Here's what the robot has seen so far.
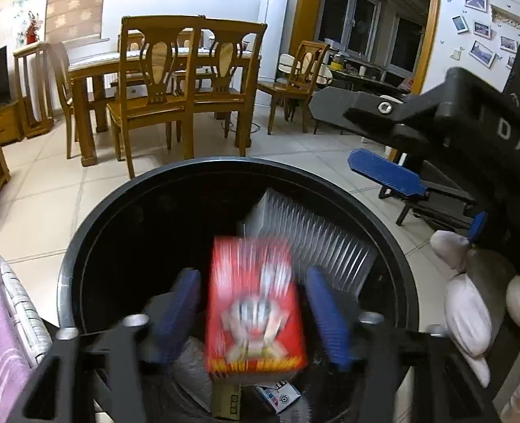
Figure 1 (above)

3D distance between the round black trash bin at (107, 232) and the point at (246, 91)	173.9 cm
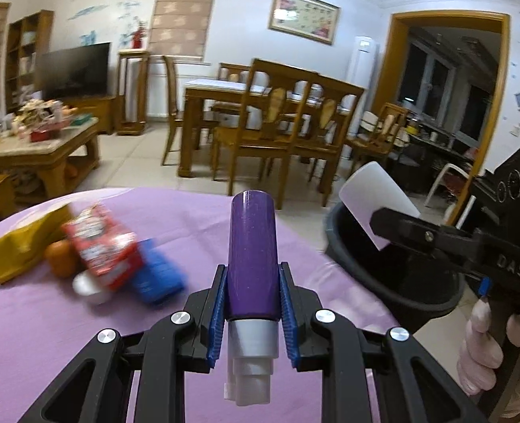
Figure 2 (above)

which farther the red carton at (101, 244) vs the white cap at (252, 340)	the red carton
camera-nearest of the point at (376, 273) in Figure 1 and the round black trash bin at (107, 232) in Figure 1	the round black trash bin at (107, 232) in Figure 1
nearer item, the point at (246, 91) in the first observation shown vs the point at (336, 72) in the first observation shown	the point at (246, 91) in the first observation shown
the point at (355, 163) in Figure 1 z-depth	16.0 cm
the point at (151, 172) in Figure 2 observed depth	211.1 cm
